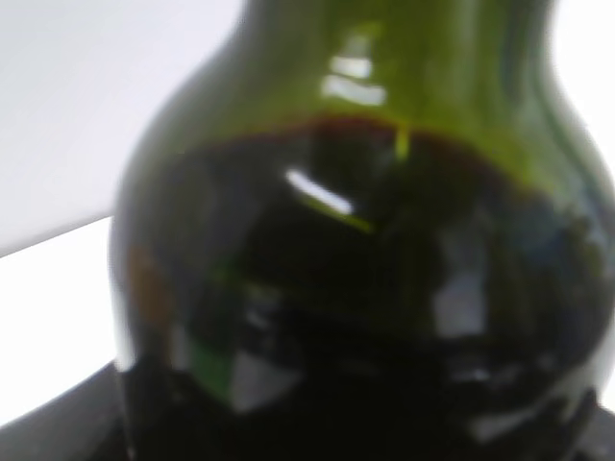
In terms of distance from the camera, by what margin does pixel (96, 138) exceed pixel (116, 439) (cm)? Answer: 22.4 cm
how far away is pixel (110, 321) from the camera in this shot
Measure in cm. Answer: 21.2 cm
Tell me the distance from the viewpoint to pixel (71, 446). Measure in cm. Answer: 6.3 cm
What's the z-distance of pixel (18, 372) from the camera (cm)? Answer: 17.6 cm
